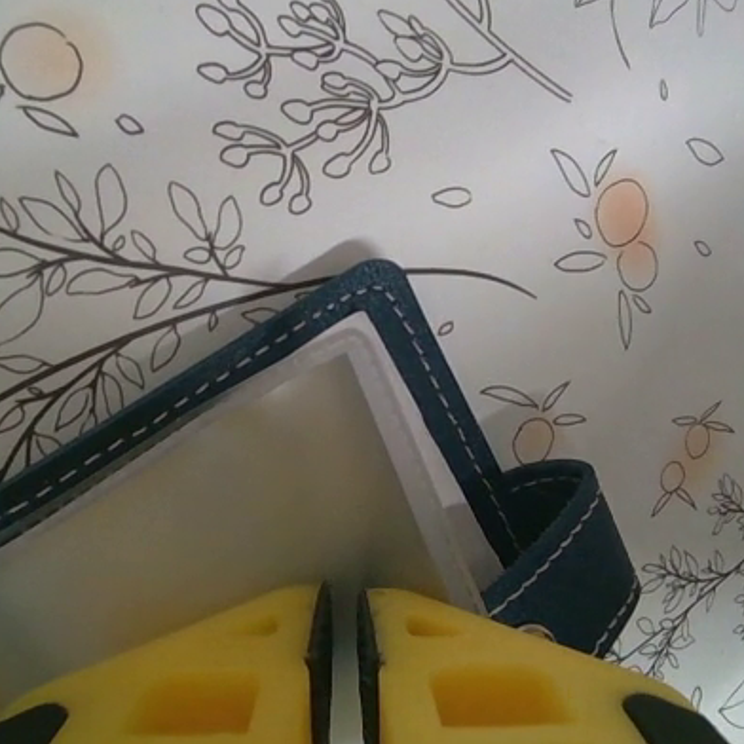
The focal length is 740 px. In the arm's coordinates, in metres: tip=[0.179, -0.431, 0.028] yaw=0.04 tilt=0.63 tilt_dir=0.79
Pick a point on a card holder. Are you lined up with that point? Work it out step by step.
Card holder: pixel (175, 522)
Spot straight below the gripper: (314, 598)
Error right in the picture ≈ -0.019 m
Error up in the picture ≈ 0.013 m
Picture right, in the arm's axes = (cos(yaw), sin(yaw)) = (cos(0.04), sin(0.04)) = (0.999, 0.040)
Picture up, in the arm's axes = (-sin(yaw), cos(yaw)) = (-0.040, 0.999)
Move = error right * picture right + error up * picture up = -0.019 * (0.999, 0.040) + 0.013 * (-0.040, 0.999) = (-0.020, 0.012) m
New position = tip + move = (0.179, -0.431) + (-0.020, 0.012) = (0.159, -0.419) m
Length of the move = sqrt((-0.020)^2 + 0.012^2) = 0.023 m
Lined up (within 0.02 m)? 0.023 >= 0.02, so no
